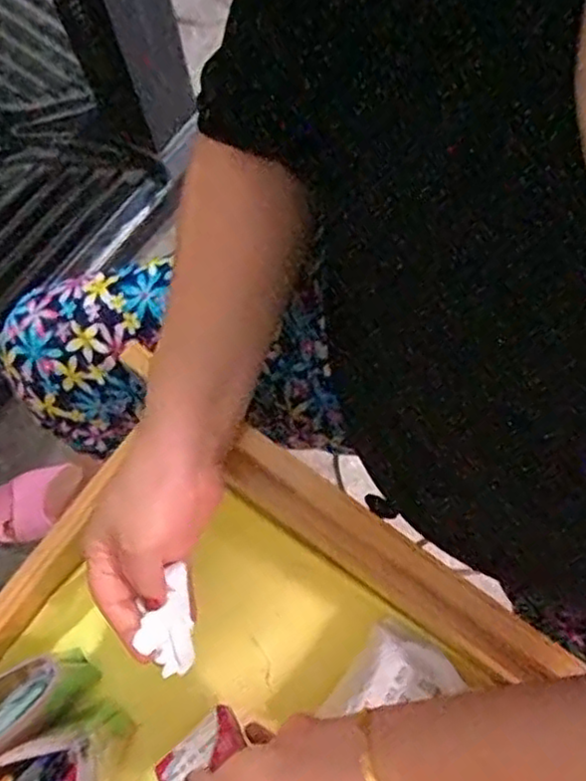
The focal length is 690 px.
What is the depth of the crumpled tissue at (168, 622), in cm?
43.9
